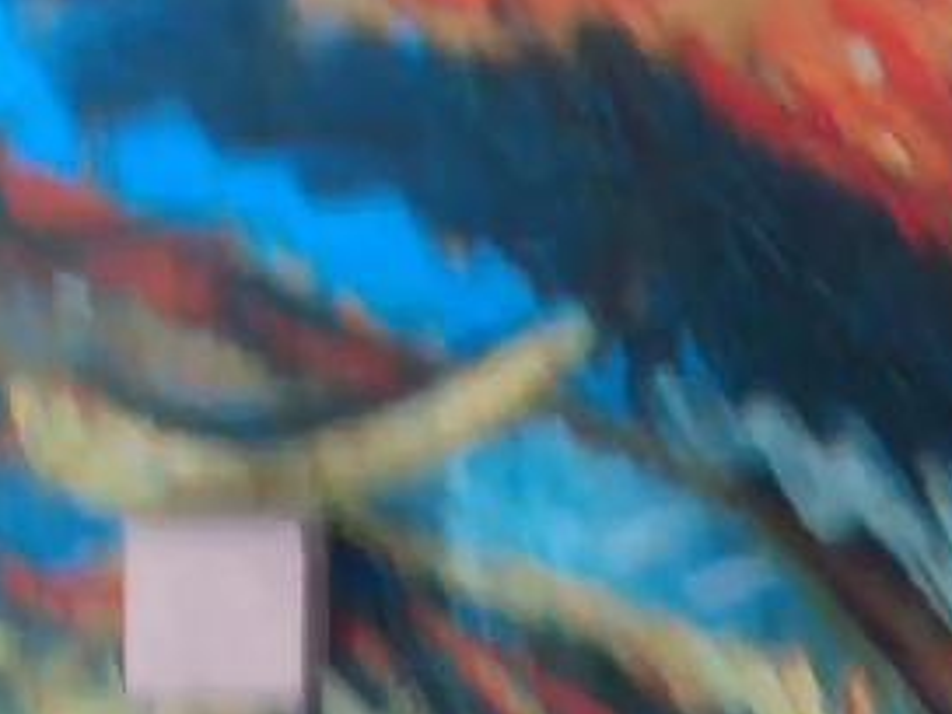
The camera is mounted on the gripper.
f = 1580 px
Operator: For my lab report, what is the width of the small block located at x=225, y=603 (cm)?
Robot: Approximately 3.3 centimetres
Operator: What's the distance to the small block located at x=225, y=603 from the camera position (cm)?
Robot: Approximately 25.9 centimetres
